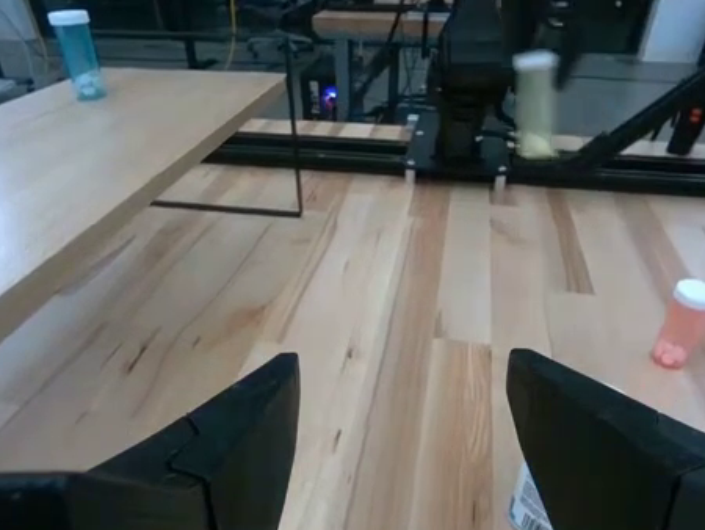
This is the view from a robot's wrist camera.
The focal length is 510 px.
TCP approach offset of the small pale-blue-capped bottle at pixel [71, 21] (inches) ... 12.6
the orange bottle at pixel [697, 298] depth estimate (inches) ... 12.9
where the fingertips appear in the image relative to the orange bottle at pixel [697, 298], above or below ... below
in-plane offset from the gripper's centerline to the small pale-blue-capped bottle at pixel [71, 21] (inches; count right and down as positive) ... (-8.8, -4.4)
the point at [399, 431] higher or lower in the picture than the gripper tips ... lower
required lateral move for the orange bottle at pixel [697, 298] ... right
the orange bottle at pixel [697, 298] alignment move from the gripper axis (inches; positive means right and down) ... (8.3, 2.5)
